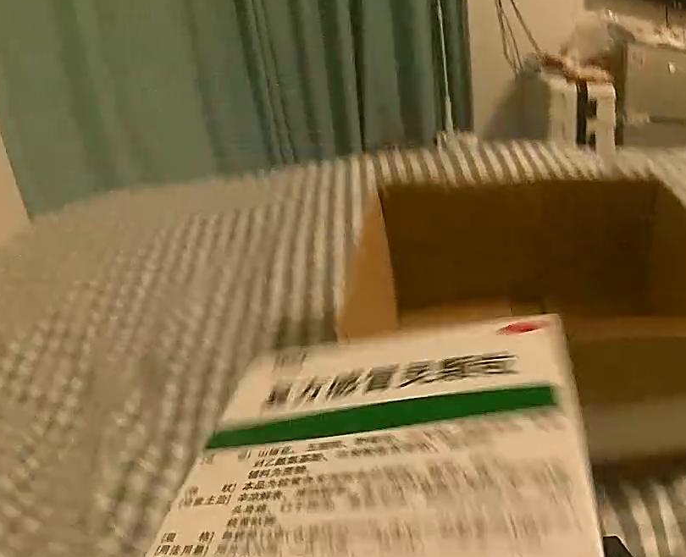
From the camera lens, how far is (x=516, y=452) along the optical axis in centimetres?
8.4

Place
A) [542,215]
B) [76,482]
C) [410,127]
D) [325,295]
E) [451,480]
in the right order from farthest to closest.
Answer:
[410,127]
[325,295]
[542,215]
[76,482]
[451,480]

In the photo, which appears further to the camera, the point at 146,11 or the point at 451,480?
the point at 146,11

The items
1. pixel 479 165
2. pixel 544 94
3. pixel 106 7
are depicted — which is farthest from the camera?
pixel 544 94

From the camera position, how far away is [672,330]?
20.2 centimetres

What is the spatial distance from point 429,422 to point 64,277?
521 mm

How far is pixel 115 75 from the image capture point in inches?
43.98

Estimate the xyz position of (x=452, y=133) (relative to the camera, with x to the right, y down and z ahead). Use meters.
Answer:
(0.474, -0.674, 2.273)

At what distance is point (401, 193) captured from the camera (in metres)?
0.38

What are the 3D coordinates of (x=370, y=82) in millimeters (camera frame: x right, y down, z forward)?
(106, -915, 2293)

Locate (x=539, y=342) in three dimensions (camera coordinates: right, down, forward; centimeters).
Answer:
(4.5, 1.4, 11.4)

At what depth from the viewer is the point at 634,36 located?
1.67m

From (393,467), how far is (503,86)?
2.34 m

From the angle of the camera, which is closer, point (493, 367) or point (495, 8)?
point (493, 367)

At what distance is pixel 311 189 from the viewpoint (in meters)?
0.65

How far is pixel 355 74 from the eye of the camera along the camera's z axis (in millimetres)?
2256

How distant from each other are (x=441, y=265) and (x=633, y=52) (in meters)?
1.79

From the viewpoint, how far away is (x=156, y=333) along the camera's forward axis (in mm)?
449

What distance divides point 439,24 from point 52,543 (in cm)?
236.2

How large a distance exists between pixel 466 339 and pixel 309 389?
0.04m

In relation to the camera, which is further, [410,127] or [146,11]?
[410,127]

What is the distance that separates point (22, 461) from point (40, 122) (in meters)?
0.79

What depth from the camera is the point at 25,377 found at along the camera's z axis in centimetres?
39.7
